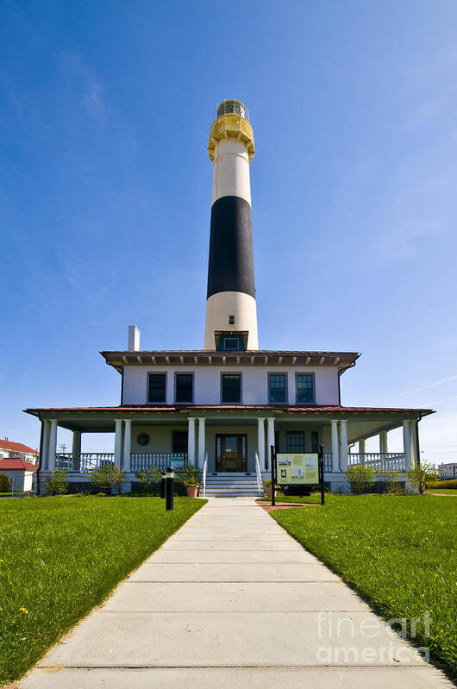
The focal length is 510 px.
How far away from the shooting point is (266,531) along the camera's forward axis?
32.3ft

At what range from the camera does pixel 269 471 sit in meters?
22.9

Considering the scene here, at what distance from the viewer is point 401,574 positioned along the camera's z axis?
5355mm

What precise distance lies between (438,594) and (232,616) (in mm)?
1849

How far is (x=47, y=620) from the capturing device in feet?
12.8

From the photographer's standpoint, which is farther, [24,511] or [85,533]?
[24,511]

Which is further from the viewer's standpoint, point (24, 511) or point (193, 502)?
point (193, 502)

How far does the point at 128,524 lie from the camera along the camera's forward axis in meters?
9.55

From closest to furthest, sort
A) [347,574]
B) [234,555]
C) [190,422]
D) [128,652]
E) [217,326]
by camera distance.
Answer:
[128,652] → [347,574] → [234,555] → [190,422] → [217,326]

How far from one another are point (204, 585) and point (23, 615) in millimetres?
1988

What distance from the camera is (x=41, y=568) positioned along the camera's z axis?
5664 mm

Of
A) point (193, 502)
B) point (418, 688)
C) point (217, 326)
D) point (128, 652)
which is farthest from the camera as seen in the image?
point (217, 326)

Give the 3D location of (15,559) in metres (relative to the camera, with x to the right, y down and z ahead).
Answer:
(-2.60, 2.62, 6.21)

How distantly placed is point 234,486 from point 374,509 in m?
9.26

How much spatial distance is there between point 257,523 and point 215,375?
16059 millimetres

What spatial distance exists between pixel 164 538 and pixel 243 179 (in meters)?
32.9

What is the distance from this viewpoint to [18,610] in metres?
4.05

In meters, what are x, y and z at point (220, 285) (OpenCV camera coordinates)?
(-0.54, -3.90, 33.94)

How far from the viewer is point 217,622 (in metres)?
4.09

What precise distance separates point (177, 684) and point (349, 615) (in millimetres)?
1822

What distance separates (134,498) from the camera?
60.4ft

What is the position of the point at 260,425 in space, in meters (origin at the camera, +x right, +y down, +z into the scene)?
(1.49, 3.74, 23.53)

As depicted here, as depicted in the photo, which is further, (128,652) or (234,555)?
(234,555)
